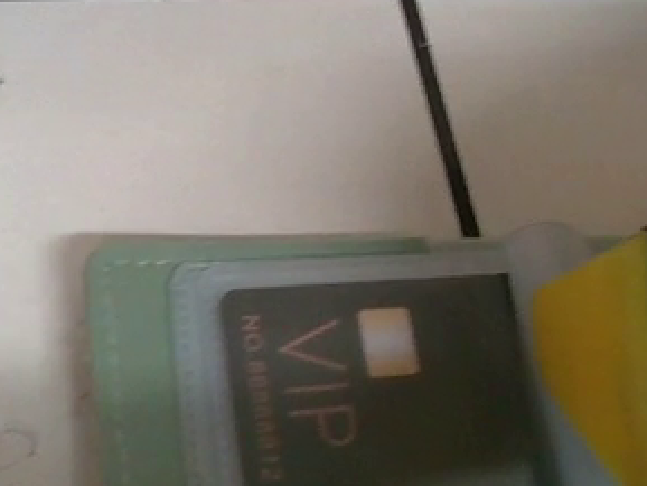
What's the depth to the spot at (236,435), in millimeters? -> 129 mm
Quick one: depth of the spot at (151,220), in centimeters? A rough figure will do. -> 15 cm
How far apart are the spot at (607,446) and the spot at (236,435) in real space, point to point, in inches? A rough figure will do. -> 2 in
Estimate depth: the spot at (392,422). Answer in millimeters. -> 136 mm
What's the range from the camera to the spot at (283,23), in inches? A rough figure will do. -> 7 in
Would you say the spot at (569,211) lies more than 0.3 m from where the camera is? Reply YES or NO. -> NO
